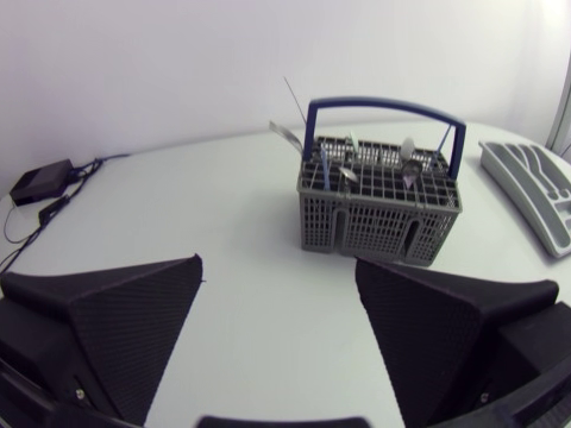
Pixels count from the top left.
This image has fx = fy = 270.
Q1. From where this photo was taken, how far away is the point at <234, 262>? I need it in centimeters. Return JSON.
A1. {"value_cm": 40.6}

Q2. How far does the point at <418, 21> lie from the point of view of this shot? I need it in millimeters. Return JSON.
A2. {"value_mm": 533}

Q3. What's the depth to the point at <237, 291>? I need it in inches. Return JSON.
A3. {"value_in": 14.5}

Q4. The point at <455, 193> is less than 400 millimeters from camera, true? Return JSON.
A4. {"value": true}

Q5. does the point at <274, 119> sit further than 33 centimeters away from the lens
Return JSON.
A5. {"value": true}

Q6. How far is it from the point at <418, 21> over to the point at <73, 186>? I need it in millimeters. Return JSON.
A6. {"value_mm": 1065}

